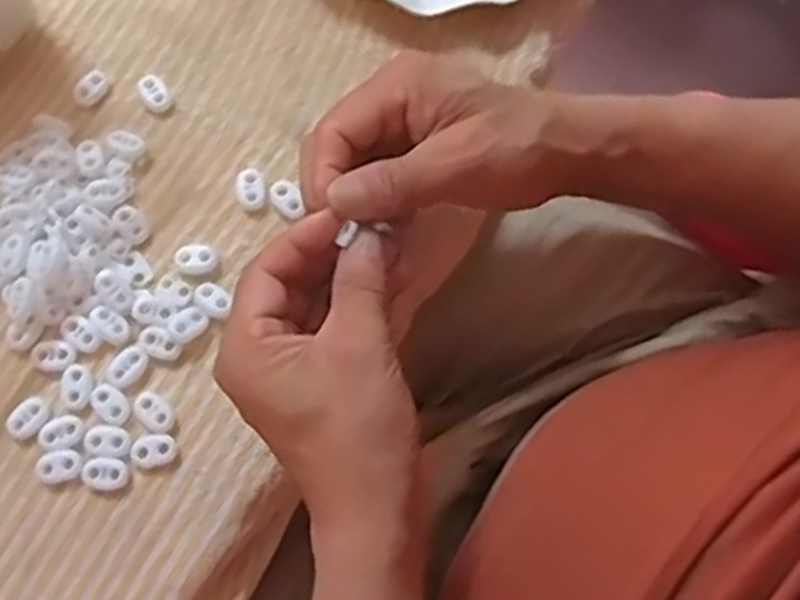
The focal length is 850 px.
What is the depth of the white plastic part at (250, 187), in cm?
45.0
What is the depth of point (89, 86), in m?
0.46
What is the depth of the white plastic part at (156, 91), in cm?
46.5
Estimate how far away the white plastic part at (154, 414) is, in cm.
41.9
